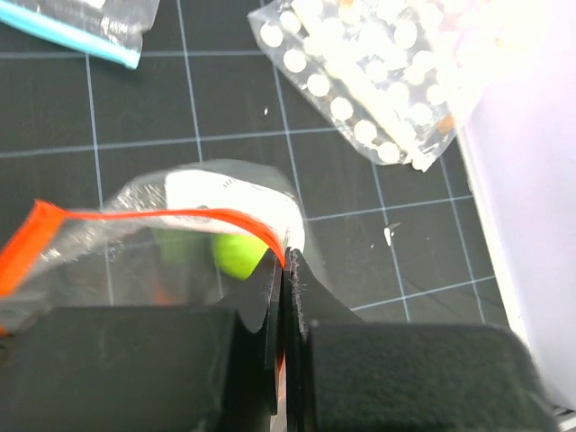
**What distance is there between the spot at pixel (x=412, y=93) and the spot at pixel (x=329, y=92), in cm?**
I'd say 11.3 centimeters.

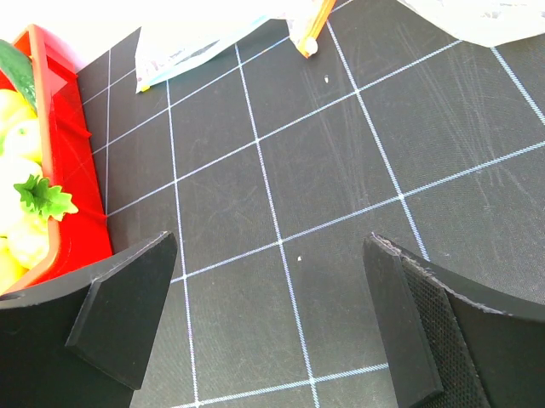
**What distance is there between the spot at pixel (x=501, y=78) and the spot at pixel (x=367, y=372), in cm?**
I'd say 23.3 centimeters.

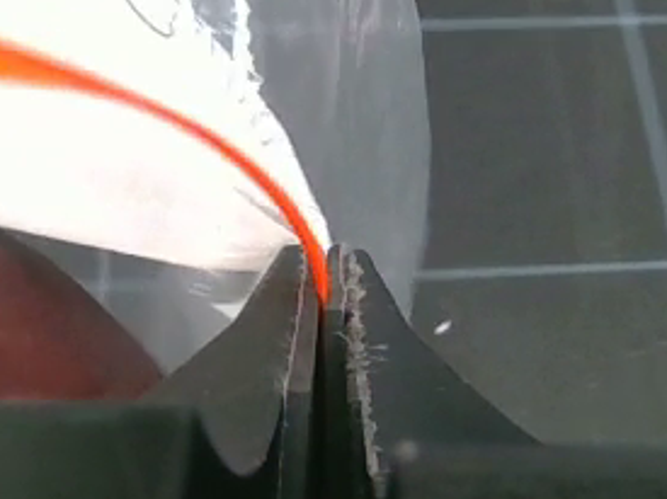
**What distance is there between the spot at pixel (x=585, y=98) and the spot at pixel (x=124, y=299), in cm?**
I'd say 19.1 centimeters.

